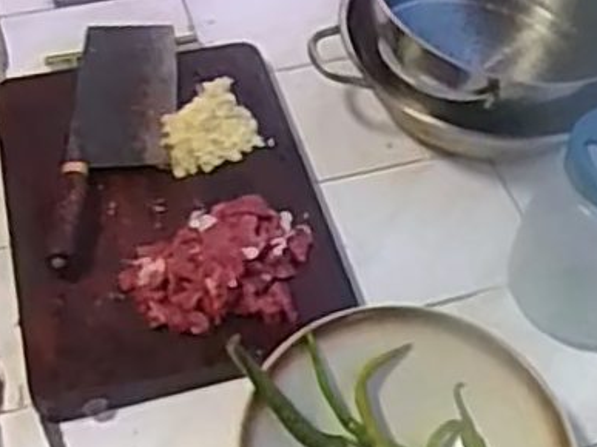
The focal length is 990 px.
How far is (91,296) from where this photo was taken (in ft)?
2.507

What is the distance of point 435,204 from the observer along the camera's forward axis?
34.22 inches

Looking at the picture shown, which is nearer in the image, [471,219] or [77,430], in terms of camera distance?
[77,430]

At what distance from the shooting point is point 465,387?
2.305 ft

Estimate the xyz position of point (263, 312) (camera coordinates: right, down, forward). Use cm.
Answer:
(-2.6, 6.6, 74.9)

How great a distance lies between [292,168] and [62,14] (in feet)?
1.001

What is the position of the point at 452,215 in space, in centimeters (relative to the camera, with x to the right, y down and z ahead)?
(13.5, -0.8, 86.1)

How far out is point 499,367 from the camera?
0.695m

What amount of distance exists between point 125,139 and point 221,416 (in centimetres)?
26.0

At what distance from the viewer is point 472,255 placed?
0.841 metres

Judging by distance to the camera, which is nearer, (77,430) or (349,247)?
(77,430)

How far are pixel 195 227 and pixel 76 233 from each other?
0.089 meters

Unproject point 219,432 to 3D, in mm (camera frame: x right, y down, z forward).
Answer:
(-55, 146, 713)

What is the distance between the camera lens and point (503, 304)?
0.797m

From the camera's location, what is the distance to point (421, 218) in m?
0.864

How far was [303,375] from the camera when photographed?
69.2 centimetres

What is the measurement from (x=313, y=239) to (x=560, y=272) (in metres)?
0.198

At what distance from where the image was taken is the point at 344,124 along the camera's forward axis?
91.3cm

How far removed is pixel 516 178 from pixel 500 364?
0.781 ft

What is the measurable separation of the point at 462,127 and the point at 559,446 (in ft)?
0.940
